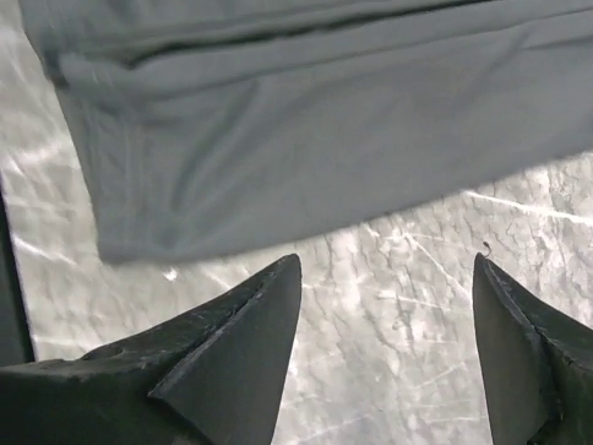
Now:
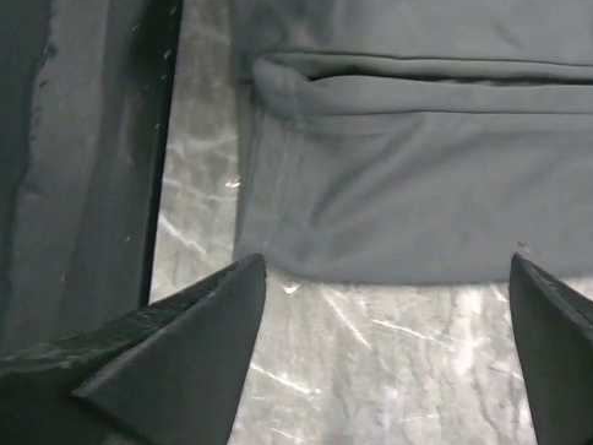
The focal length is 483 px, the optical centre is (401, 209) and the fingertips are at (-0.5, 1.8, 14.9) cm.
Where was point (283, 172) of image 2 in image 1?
[129, 166]
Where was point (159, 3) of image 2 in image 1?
out of view
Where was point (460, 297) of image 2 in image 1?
[335, 242]
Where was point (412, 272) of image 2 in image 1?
[285, 231]
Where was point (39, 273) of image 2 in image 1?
out of view
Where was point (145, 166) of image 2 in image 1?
out of view
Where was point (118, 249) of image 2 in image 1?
out of view
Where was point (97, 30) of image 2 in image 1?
out of view
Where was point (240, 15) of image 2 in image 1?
[31, 12]
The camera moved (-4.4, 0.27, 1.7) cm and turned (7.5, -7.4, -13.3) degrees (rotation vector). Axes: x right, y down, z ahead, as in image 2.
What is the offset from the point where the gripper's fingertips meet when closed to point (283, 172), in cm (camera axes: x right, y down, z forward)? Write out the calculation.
In image 1: (129, 166)
Lens distortion: small
With the camera's turn undone = (129, 166) rotated by (-7.5, 7.4, 13.3) degrees = (216, 179)
Shift in x = 216 - 283 = -67 px
Pixels from centre = 216 - 401 = -185 px
Depth = (focal length × move right - pixels from centre × move ahead) / shift = (483 × (-4.4) - (-185) × 1.7) / (-67) = (-2125.2 - (-314.5)) / (-67) = -1810.7 / (-67) = 27.0 cm
Right of the camera = (x - centre x) × depth / focal length = (283 - 401) × 27.0 / 483 = -6.6 cm
Down from the camera = (y - centre y) × depth / focal length = (172 - 209) × 27.0 / 483 = -2.1 cm
From the fingertips = (right, down, depth) - fingertips = (-6.6, -2.1, 27.0) - (-0.5, 1.8, 14.9) = (-6.1, -3.9, 12.1) cm
Between the fingers? no
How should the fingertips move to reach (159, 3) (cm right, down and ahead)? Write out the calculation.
In image 1: out of view, so can't triangulate
Depth ≈ 27.1 cm
Right of the camera ≈ -13.7 cm
Down from the camera ≈ -11.7 cm
From the fingertips = (right, down, depth) - fingertips = (-13.7, -11.7, 27.1) - (-0.5, 1.8, 14.9) = (-13.2, -13.5, 12.2) cm
Between the fingers? no
